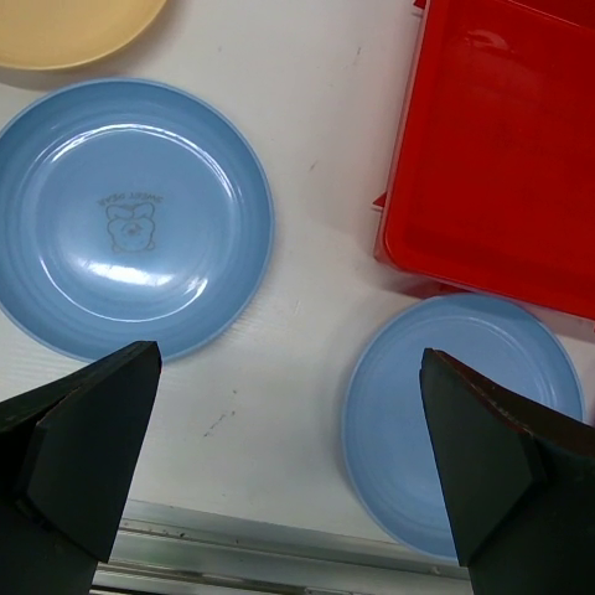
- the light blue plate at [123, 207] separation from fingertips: 25.1 centimeters.
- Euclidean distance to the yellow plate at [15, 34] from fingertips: 34.5 centimeters.
